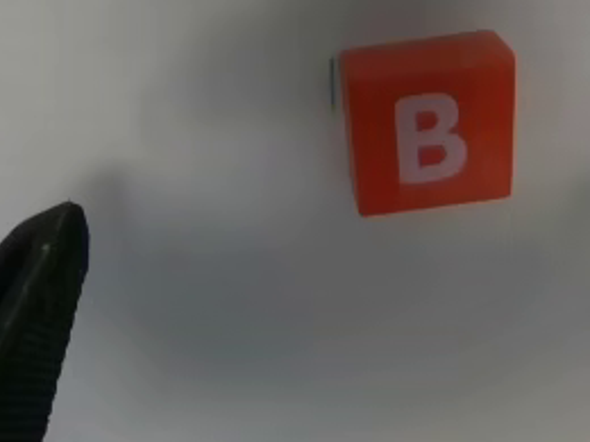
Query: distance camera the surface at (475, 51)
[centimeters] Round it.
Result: 13
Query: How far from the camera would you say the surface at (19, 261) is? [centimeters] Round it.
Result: 11
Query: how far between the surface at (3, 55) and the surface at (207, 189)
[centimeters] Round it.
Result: 5
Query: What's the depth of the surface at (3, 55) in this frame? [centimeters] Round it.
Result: 14
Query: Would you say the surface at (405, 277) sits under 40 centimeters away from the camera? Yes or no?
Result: yes
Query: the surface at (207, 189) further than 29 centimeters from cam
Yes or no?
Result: no
